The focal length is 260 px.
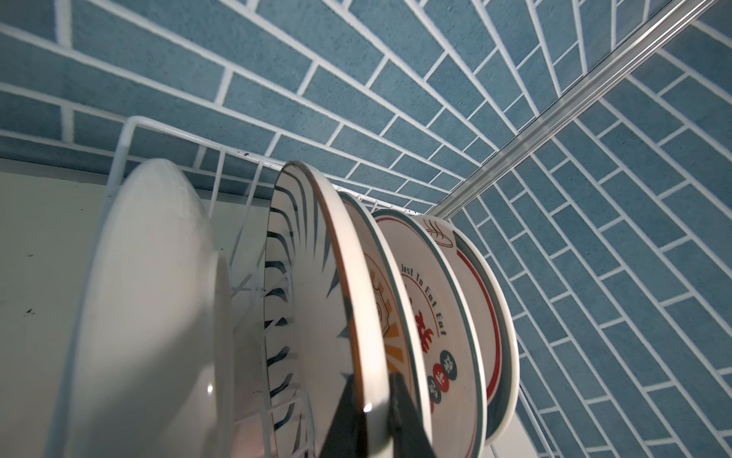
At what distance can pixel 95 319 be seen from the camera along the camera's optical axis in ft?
0.210

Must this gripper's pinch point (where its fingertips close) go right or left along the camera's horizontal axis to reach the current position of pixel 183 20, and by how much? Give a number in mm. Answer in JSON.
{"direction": "left", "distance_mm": 137}

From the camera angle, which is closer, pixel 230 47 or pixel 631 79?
pixel 230 47

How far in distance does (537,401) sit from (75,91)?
731 mm

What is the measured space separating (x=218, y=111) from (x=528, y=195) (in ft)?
1.748

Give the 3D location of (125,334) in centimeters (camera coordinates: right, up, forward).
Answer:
(-6.6, -2.4, 6.9)

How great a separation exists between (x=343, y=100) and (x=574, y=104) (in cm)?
42.1

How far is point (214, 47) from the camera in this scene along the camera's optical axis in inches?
8.20

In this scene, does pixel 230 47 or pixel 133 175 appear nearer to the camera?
pixel 133 175

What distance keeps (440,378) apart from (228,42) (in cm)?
29.7

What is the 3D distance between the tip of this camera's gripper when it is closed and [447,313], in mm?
95

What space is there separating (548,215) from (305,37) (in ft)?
1.605

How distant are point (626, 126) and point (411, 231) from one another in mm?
486

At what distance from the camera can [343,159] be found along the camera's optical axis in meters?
0.368

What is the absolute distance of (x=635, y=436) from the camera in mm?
401

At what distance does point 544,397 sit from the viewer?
1.583ft

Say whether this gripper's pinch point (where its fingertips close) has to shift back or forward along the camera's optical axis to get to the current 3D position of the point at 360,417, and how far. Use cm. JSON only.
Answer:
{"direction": "back", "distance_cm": 2.1}

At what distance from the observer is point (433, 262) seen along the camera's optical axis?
0.555ft

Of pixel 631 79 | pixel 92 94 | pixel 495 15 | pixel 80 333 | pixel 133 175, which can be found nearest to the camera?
pixel 80 333

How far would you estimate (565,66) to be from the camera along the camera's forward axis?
1.314 feet

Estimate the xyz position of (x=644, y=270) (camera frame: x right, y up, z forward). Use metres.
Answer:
(0.425, -0.043, 0.400)

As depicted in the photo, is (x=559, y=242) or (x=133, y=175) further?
(x=559, y=242)

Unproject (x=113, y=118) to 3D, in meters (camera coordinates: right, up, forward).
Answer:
(-0.222, 0.098, 0.221)

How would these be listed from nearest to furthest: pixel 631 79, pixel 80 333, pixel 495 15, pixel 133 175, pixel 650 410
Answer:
pixel 80 333 → pixel 133 175 → pixel 495 15 → pixel 650 410 → pixel 631 79

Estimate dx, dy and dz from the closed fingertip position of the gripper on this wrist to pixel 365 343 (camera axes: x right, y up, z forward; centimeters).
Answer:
(-0.1, 2.1, -1.7)

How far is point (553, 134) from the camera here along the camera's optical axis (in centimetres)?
48.7

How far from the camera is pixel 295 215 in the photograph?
0.562 ft
